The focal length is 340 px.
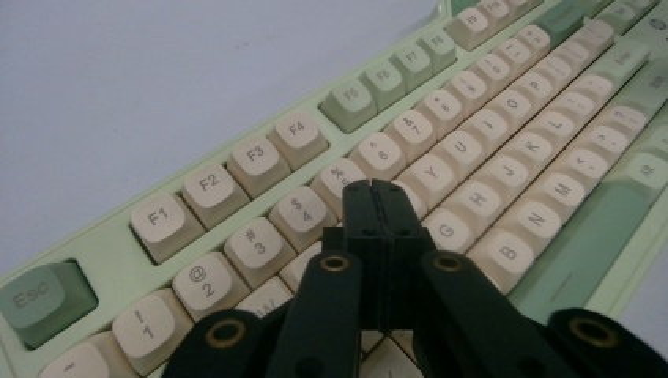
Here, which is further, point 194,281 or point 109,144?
point 109,144

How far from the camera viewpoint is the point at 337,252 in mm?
71

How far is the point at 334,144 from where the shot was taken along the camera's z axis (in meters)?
0.14

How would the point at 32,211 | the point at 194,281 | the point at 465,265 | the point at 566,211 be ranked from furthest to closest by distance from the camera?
the point at 32,211
the point at 566,211
the point at 194,281
the point at 465,265

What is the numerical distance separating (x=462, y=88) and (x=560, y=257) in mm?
78

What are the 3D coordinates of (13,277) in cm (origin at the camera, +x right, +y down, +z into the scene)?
(-9.7, 2.7, 10.3)

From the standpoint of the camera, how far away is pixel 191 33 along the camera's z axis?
223mm

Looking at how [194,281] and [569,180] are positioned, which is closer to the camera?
[194,281]

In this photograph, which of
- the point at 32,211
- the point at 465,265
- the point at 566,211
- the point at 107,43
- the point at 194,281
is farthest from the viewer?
the point at 107,43

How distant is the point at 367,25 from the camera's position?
23.1 cm

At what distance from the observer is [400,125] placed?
0.448 feet

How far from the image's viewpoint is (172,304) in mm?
99

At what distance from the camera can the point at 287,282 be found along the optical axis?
0.354 ft

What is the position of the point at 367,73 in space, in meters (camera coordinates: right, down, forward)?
(0.014, -0.050, 0.147)

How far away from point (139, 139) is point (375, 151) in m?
0.12

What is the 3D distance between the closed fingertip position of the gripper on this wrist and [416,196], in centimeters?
2.3

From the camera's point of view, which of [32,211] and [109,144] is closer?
[32,211]

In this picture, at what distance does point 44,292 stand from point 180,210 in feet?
0.14

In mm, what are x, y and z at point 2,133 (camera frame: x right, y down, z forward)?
(-172, -29, 176)

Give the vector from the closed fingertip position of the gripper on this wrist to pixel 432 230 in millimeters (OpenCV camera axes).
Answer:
(24, 7, 4)

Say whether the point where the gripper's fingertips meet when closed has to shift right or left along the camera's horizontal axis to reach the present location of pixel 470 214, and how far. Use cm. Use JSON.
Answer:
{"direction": "right", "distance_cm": 3.9}

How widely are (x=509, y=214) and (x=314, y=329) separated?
10.0 cm

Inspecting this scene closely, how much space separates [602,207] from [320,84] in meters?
0.15

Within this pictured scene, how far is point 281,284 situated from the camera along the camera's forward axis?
0.348 ft

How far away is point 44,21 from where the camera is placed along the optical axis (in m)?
0.23

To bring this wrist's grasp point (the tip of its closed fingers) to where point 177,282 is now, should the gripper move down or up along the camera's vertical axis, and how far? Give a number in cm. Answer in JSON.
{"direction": "down", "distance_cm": 2.0}

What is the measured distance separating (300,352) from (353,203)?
44mm
